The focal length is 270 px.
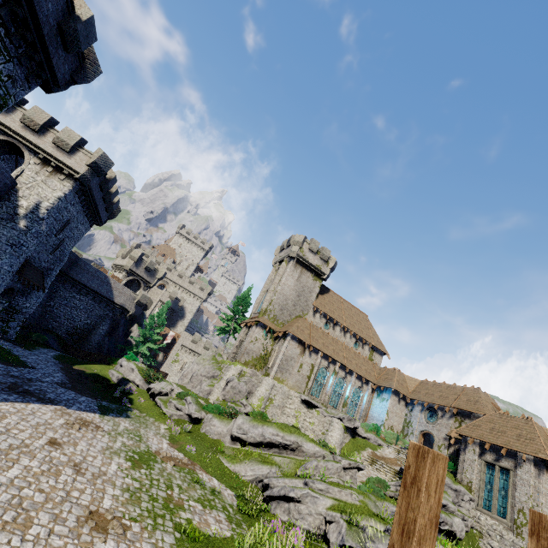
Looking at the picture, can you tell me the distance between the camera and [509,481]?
847 inches

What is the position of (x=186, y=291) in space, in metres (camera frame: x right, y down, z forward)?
(-21.52, 4.30, 67.19)

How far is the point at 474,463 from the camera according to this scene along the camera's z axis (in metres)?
23.9

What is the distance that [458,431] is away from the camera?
2603cm

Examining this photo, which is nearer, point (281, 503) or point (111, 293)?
point (281, 503)

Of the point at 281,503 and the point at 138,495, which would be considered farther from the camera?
the point at 281,503

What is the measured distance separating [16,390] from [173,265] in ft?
177

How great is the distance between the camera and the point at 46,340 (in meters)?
32.8

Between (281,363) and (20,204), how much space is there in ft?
92.9

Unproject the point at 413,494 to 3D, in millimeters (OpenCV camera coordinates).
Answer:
(1717, 2705, 3361)

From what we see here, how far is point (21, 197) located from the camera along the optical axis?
21297 mm

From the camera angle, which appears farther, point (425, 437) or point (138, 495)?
point (425, 437)

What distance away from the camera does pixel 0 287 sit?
20.0 meters

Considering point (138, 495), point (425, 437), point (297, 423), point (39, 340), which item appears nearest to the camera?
point (138, 495)

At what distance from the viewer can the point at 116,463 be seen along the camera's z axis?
11.4m

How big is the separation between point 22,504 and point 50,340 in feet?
109

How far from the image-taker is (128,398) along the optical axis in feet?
77.0

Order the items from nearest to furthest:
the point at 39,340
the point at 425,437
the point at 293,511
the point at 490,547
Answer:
the point at 293,511, the point at 490,547, the point at 39,340, the point at 425,437

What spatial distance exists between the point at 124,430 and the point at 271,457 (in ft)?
32.0

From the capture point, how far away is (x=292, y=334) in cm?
3378

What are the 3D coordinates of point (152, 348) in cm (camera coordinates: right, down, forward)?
(-1684, 1030, 3809)

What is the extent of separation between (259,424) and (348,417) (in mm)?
12700

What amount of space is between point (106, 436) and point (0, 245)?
16.6m
